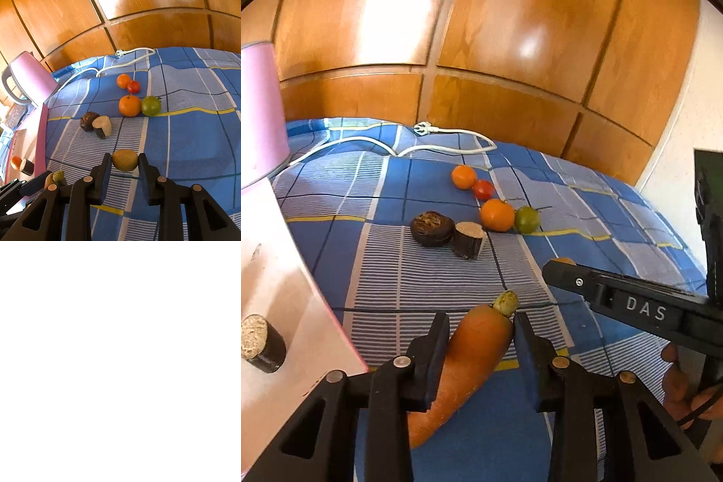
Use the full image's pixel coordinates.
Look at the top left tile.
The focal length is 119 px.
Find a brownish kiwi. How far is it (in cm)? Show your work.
Pixel: (125, 160)
Endpoints: (125, 148), (125, 171)
Span in the image = 171 − 148 = 23 px
True span ≈ 2.3 cm
Depth = focal length × true span ÷ span in the image = 119 × 2.3 ÷ 23 = 11.9 cm
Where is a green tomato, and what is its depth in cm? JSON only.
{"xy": [151, 106], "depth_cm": 18.1}
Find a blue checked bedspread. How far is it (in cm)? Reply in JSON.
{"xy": [204, 134], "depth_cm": 14.0}
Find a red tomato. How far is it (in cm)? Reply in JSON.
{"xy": [133, 86], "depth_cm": 23.8}
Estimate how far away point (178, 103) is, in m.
0.19
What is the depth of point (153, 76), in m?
0.26
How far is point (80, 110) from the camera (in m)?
0.27
